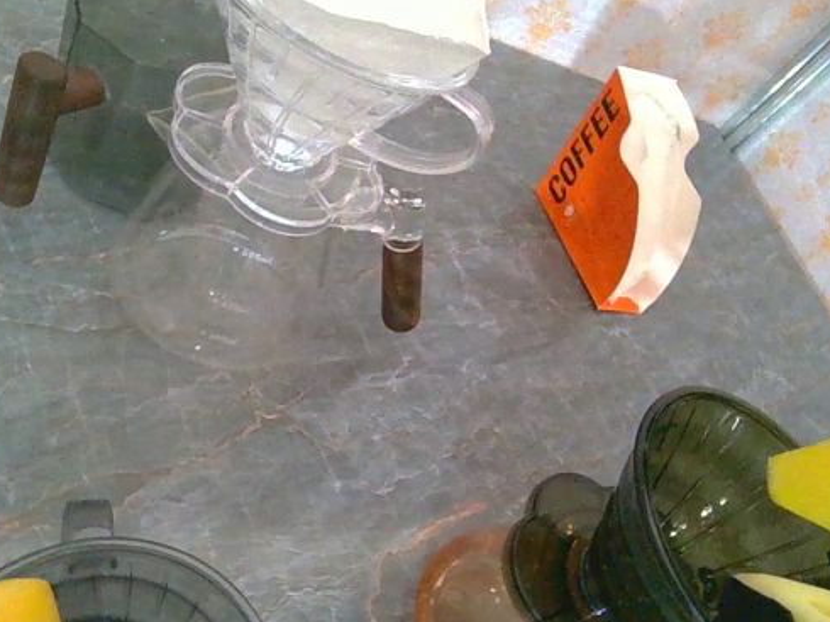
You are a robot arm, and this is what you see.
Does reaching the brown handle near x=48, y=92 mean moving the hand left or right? left
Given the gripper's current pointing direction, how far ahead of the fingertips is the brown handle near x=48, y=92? 9.1 in
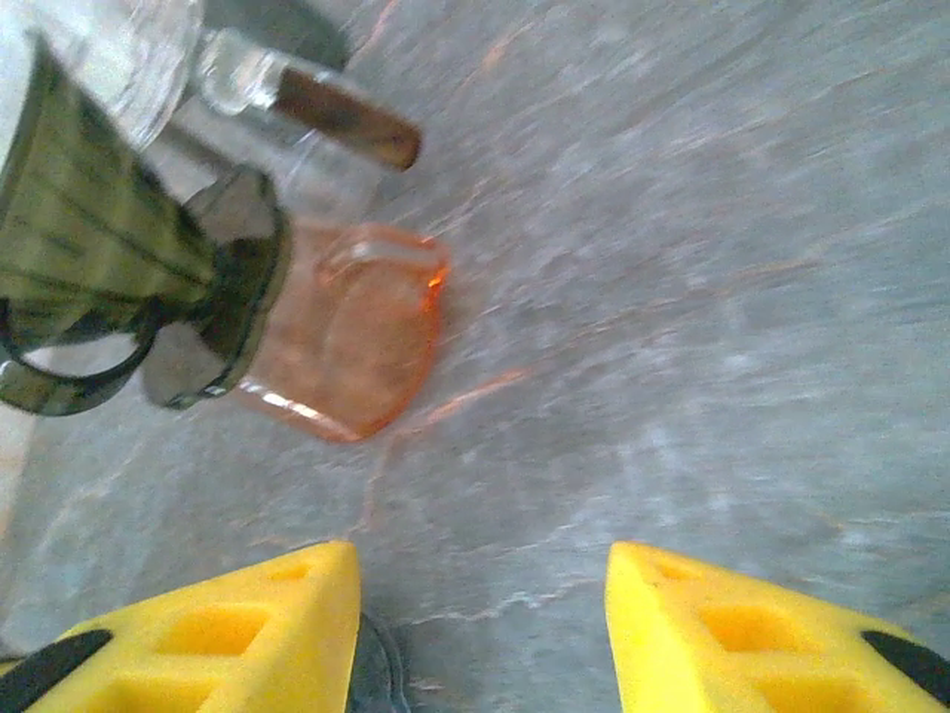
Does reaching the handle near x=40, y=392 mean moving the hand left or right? left
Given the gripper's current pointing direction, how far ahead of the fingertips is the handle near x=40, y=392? 2.1 in
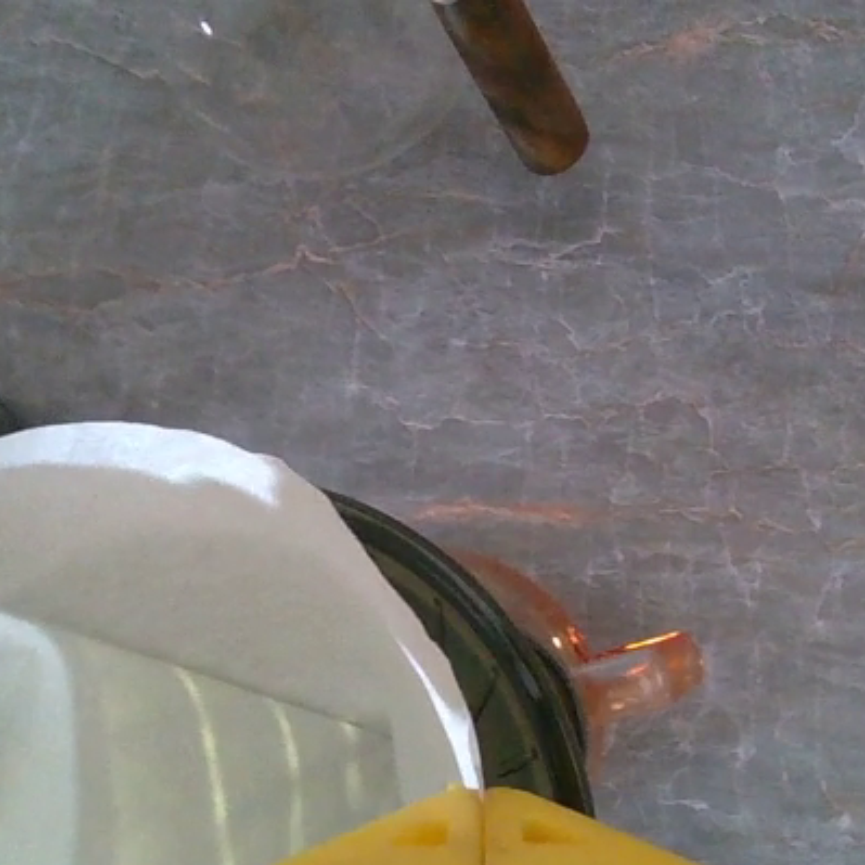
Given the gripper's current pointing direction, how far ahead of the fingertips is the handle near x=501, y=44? 7.2 in
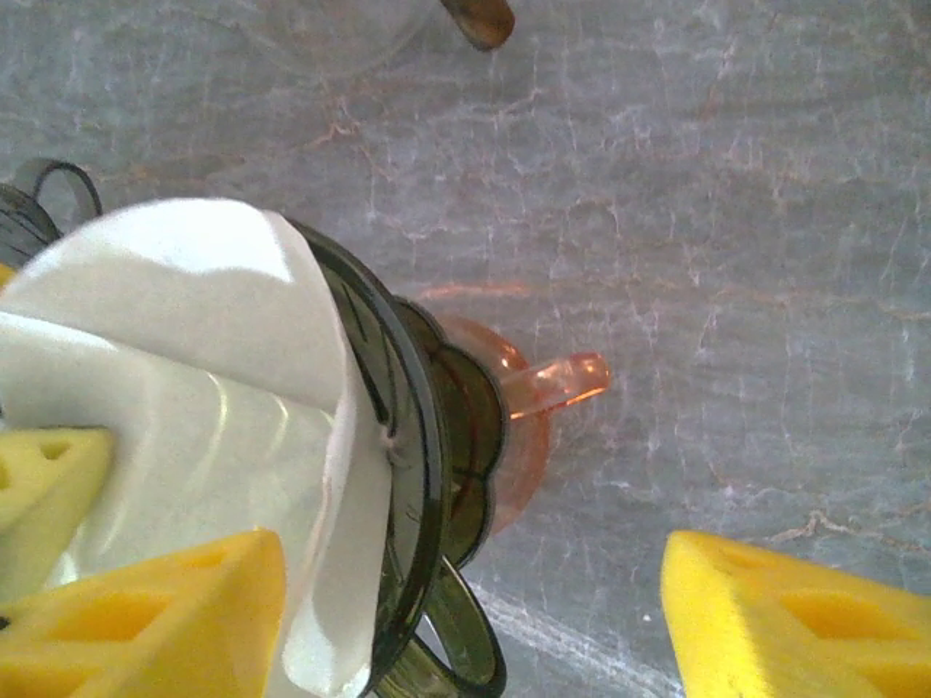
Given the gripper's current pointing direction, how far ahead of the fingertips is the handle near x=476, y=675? 0.3 in
